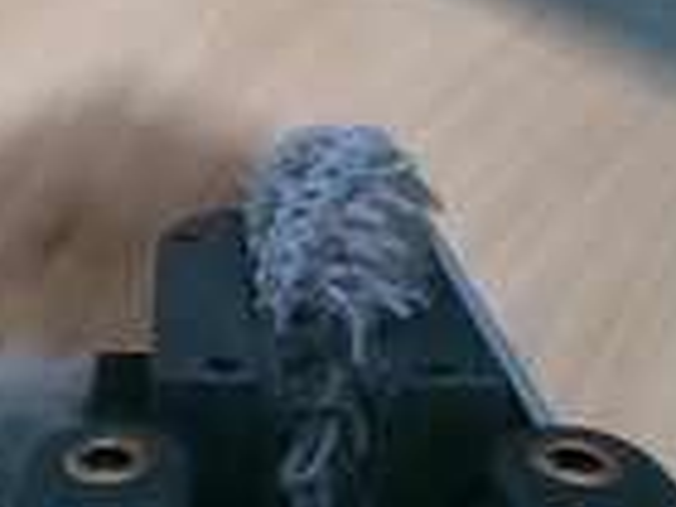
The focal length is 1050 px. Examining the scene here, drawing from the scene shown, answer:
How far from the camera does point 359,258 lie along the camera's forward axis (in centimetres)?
10.3

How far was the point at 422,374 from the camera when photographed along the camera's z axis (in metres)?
0.088

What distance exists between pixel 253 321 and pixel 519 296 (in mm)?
217

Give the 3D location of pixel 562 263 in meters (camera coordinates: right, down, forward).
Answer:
(0.064, 0.003, 0.313)

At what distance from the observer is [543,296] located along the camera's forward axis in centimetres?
30.4

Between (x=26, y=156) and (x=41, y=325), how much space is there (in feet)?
0.213

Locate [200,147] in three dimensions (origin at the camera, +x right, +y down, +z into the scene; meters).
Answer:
(-0.044, -0.033, 0.327)

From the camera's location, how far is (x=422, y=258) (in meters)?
0.108

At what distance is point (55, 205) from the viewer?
306 mm

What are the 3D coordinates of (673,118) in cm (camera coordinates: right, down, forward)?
(10.8, -4.3, 36.0)

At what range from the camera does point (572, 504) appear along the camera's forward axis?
2.91 inches

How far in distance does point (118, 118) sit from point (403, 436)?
0.263 metres

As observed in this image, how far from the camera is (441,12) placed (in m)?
0.383

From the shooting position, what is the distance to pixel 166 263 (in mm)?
108

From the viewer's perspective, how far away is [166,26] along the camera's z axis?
36.2 centimetres

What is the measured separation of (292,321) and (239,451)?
0.016 meters
